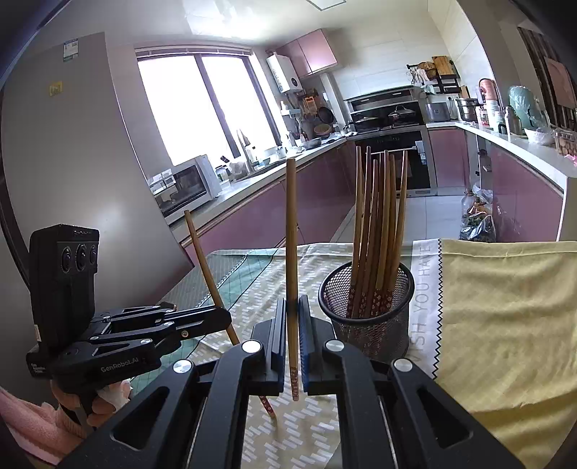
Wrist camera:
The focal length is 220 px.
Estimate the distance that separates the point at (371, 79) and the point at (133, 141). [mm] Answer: About 2611 millimeters.
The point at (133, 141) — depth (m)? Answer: About 0.976 meters.
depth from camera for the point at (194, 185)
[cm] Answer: About 101.0 centimeters.
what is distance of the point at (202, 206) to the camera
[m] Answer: About 1.067 meters.
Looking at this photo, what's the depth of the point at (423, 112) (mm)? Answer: About 1789 millimeters.
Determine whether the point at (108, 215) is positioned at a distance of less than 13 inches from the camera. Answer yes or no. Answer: No.
